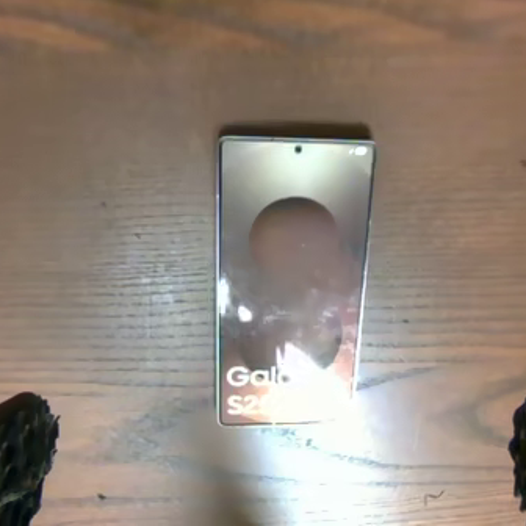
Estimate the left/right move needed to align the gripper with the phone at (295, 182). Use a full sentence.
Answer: Laterally, the phone lies away from the gripper tips by 4 mm right.
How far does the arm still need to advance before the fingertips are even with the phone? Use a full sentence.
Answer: Counting only the direction the gripper points, the phone is ahead of the jaw tips by 164 mm.
